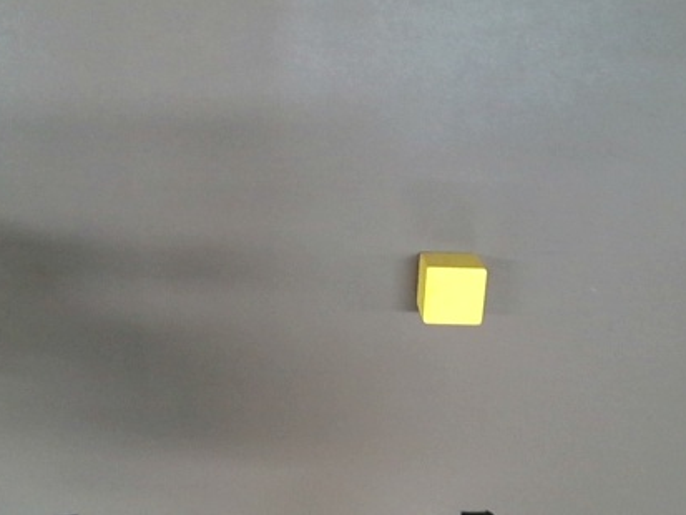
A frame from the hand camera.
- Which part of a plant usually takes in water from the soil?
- The roots usually take in water from the soil.
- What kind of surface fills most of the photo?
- A plain grey surface
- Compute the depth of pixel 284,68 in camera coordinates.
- 0.529 metres
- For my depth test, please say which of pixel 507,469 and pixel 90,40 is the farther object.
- pixel 507,469
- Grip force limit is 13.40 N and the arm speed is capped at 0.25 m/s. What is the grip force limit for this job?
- The grip force limit is 13.40 N.
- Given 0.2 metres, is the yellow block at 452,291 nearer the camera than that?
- no
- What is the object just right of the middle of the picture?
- A yellow block
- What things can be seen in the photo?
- A yellow block and a small dark object
